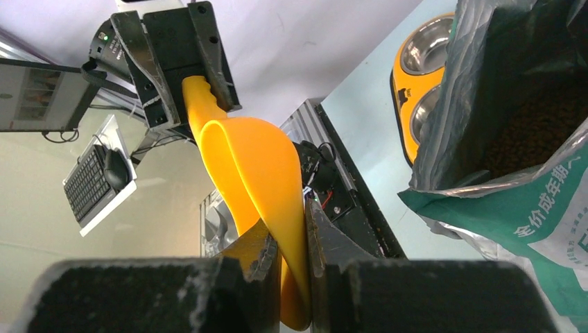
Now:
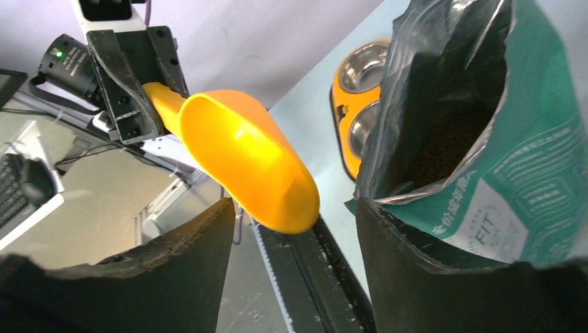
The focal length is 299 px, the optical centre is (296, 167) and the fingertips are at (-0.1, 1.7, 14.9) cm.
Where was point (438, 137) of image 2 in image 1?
[523, 119]
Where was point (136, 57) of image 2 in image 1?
[178, 37]
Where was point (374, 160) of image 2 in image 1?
[438, 142]
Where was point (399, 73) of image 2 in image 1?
[471, 35]
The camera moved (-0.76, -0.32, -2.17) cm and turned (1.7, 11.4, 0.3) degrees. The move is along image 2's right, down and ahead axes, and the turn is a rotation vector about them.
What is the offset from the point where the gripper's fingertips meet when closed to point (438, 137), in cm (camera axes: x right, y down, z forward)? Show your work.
Match in image 1: (523, 119)
Lens distortion: small
Corrected for the turn = (523, 119) rotated by (-1.7, -11.4, -0.3) degrees = (440, 132)
Disparity in y = 132 - 137 = -5 px, too small to triangulate
Depth by eye: about 32.5 cm
Right of the camera = (x - centre x) * depth / focal length = (438 - 296) * 32.5 / 299 = 15.4 cm
Down from the camera = (y - centre y) * depth / focal length = (137 - 167) * 32.5 / 299 = -3.3 cm
Offset = (right, down, depth) - fingertips = (15.4, -3.3, 32.5) - (-0.1, 1.7, 14.9) = (15.5, -5.0, 17.6) cm
Between the fingers? no
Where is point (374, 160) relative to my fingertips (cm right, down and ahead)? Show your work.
Match in image 1: (438, 142)
Lens distortion: small
Corrected for the turn = (438, 142) rotated by (-1.7, -11.4, -0.3) degrees = (370, 152)
Disparity in y = 152 - 160 = -8 px, too small to triangulate
Depth by eye: about 17.0 cm
Right of the camera = (x - centre x) * depth / focal length = (374 - 296) * 17.0 / 299 = 4.4 cm
Down from the camera = (y - centre y) * depth / focal length = (160 - 167) * 17.0 / 299 = -0.4 cm
Offset = (right, down, depth) - fingertips = (4.4, -0.4, 17.0) - (-0.1, 1.7, 14.9) = (4.5, -2.1, 2.1) cm
Between the fingers? no
